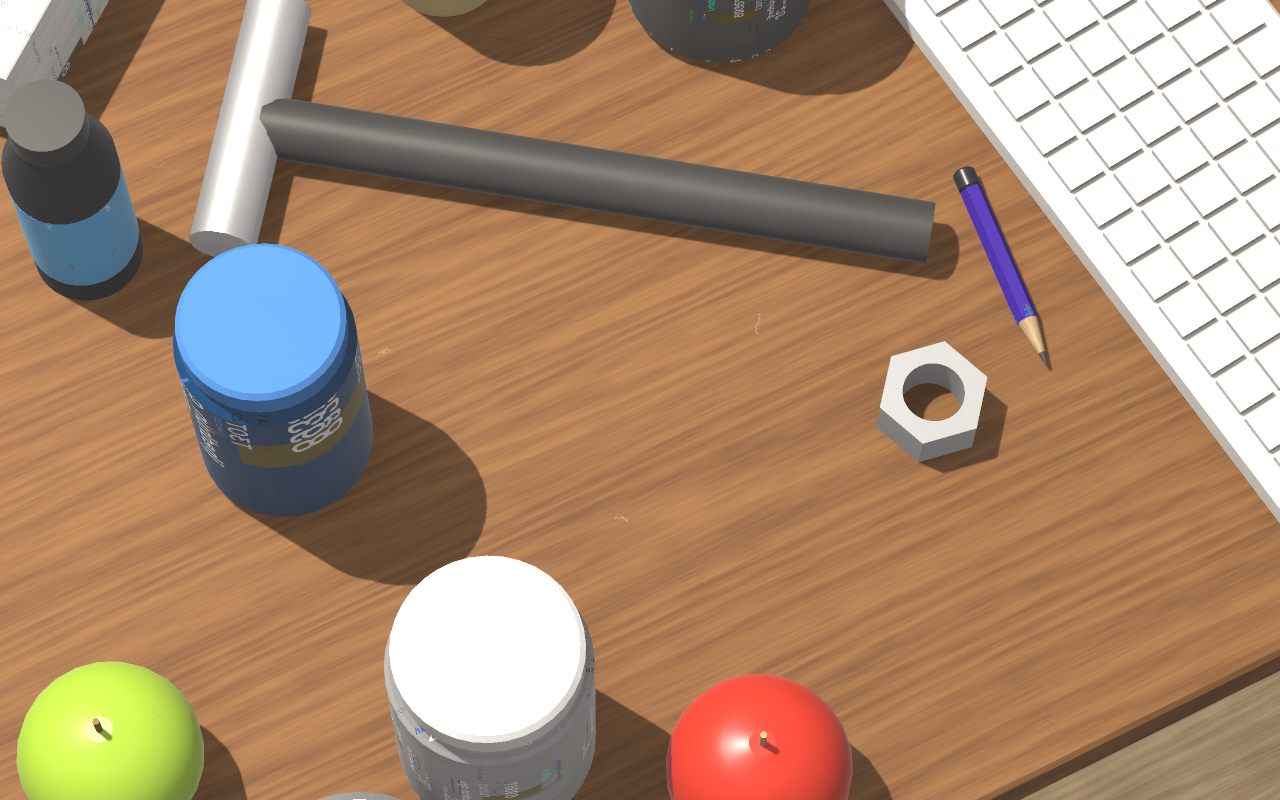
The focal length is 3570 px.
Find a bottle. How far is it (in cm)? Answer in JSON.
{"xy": [69, 192], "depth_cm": 134.3}
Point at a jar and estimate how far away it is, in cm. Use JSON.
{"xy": [273, 379], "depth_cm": 128.4}
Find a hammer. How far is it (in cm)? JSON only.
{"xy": [503, 165], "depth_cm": 142.5}
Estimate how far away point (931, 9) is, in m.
1.463
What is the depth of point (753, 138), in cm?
145.7
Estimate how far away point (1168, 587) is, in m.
1.386
